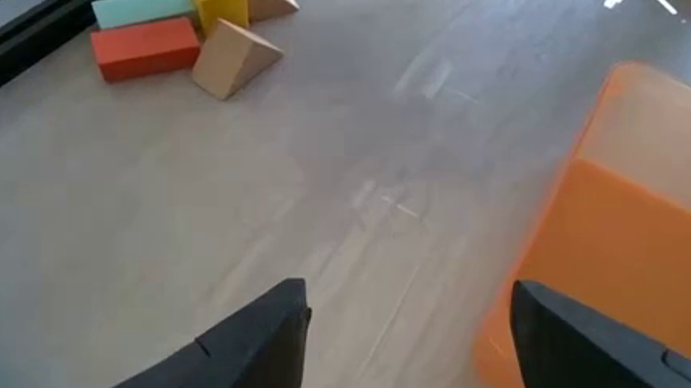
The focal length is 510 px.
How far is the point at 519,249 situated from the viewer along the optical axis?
28.0 cm

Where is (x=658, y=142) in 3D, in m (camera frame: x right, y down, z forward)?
(0.179, -0.029, 0.290)

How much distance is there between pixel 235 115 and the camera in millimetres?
312

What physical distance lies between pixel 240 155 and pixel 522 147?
0.572 ft

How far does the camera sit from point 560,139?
1.084 ft

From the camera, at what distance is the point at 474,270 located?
270mm

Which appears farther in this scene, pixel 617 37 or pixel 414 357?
pixel 617 37

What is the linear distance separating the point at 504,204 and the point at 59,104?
26.7 cm

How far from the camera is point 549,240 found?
0.933ft

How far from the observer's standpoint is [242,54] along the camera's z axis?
1.017ft

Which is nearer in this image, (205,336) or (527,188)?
(205,336)

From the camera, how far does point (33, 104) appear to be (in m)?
0.300

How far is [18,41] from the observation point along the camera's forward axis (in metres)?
0.306

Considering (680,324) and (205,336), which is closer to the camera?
(205,336)

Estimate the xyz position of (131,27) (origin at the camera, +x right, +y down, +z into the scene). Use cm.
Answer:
(-13.3, -10.3, 32.1)

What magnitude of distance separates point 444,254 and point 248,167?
0.392 ft

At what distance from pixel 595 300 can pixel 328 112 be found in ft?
0.612

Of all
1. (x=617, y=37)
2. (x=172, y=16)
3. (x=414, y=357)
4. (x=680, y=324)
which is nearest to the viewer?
(x=414, y=357)

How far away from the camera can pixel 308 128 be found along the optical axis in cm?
31.2

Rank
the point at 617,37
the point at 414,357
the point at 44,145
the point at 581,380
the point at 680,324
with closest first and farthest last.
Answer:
the point at 581,380, the point at 414,357, the point at 680,324, the point at 44,145, the point at 617,37

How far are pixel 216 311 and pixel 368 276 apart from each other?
7.7 centimetres

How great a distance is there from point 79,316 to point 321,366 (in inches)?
4.53

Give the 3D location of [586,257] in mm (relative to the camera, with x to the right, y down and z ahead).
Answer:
(134, 36, 281)
